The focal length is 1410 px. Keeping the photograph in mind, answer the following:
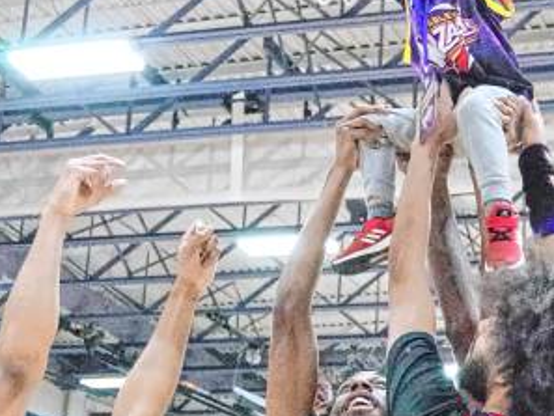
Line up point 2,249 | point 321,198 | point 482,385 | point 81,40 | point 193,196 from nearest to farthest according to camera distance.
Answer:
point 482,385, point 321,198, point 81,40, point 193,196, point 2,249

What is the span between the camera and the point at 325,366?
24732 millimetres

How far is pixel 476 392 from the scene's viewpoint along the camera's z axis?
298 centimetres

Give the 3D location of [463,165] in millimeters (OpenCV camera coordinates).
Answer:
(1924, -442, 14440)

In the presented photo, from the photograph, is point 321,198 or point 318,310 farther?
point 318,310

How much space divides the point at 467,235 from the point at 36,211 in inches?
204

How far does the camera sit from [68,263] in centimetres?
2171

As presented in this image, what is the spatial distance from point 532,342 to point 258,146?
41.6ft

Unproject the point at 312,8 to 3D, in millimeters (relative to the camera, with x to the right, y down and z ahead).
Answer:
(353, -1996, 14048)

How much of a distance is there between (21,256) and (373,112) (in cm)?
1602

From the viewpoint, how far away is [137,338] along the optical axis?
80.2ft

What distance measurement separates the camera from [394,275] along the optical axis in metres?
2.88

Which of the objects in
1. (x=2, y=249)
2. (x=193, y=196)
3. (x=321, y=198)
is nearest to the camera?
(x=321, y=198)

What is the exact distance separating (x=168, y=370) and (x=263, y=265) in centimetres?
1683

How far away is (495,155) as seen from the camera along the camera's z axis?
13.9ft

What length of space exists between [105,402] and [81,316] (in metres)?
6.50

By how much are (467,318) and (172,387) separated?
95 centimetres

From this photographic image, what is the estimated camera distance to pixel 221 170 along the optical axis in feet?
50.5

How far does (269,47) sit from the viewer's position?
1444cm

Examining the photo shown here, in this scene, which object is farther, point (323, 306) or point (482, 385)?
point (323, 306)

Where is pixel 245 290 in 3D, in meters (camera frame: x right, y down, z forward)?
(-0.50, 1.32, 22.81)

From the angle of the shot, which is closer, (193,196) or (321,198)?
(321,198)

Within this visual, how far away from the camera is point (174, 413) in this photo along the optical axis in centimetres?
3011
